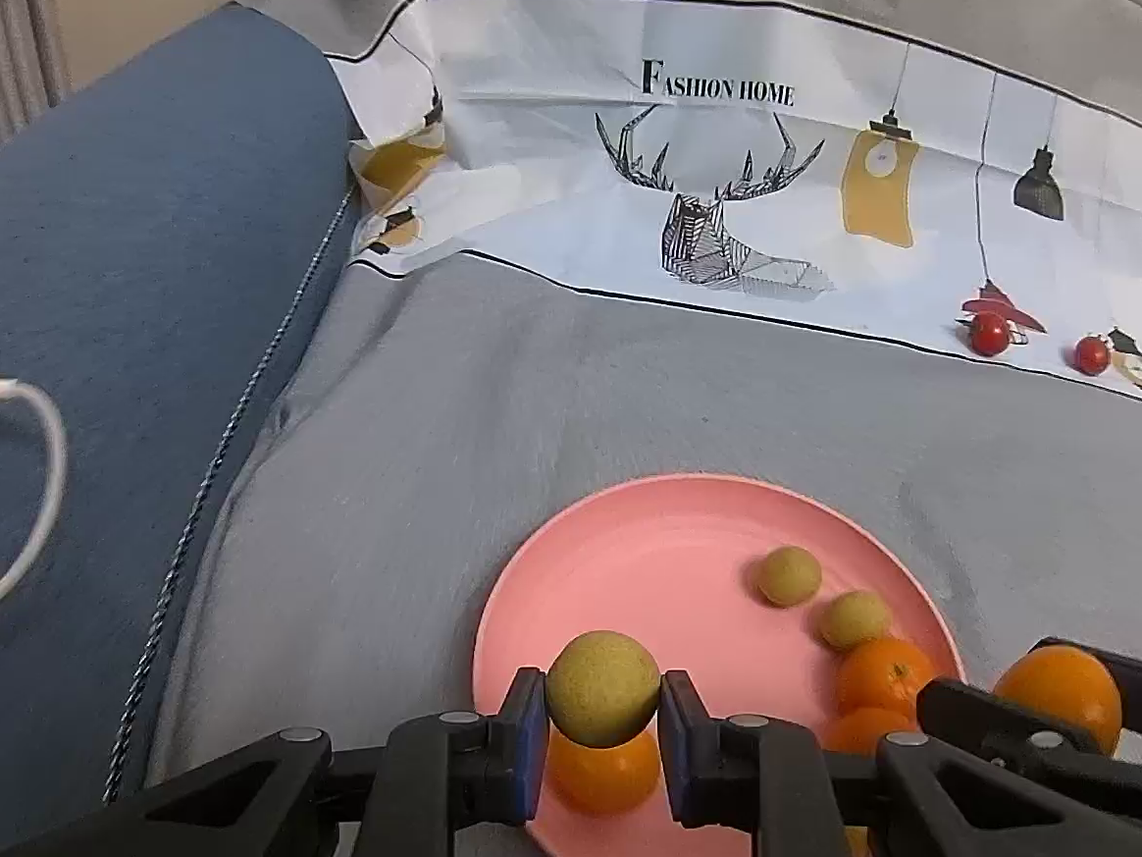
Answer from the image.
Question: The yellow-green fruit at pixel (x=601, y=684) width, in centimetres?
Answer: 2.2 centimetres

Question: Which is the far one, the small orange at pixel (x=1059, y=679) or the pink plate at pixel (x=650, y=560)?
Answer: the pink plate

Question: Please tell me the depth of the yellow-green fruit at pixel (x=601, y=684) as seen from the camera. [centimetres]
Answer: 14.0 centimetres

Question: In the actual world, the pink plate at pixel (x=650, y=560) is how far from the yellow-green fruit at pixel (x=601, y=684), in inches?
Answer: 7.1 inches

